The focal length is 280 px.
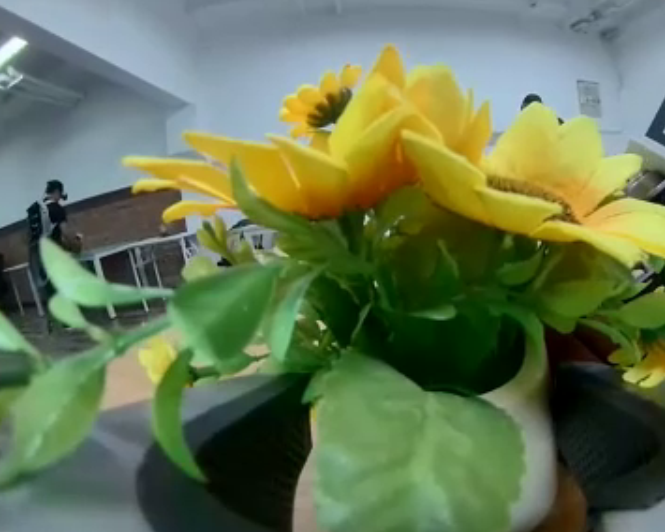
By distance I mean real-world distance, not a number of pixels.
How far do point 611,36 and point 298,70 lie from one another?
450.1 cm

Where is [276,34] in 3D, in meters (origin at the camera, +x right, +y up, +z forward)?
(-0.822, 2.518, 2.706)

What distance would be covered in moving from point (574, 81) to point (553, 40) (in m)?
0.639

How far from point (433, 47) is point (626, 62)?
115.57 inches

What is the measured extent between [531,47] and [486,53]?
67.9cm

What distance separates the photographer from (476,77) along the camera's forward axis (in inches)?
98.91

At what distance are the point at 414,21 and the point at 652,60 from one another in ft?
10.613

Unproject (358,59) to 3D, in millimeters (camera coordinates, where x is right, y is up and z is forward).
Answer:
(142, 2259, 2673)

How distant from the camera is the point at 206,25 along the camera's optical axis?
274.7cm

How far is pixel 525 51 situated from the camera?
2.290m

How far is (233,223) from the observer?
11.222 ft

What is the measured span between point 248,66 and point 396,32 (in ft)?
5.602

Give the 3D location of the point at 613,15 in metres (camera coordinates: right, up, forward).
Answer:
(3.375, 3.364, 1.565)

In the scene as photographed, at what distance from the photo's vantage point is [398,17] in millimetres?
2454

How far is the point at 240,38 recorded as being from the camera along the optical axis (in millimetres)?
2760

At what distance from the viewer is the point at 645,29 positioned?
1.317 meters

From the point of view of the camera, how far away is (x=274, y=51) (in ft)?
9.075

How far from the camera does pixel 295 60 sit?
2.773m
